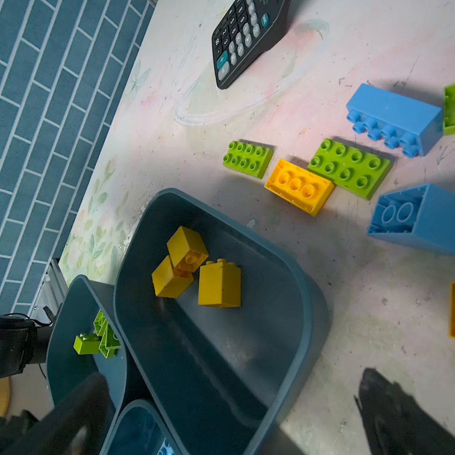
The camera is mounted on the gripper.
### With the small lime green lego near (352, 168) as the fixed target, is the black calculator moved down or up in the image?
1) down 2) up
1) down

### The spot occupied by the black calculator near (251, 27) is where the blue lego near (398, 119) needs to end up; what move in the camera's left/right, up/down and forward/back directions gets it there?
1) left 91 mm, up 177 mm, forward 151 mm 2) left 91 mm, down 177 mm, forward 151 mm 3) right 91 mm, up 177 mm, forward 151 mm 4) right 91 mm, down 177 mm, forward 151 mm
1) left 91 mm, up 177 mm, forward 151 mm

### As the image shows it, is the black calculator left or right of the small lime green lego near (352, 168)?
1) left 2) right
1) left

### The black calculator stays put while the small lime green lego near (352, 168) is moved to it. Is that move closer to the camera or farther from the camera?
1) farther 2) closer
1) farther

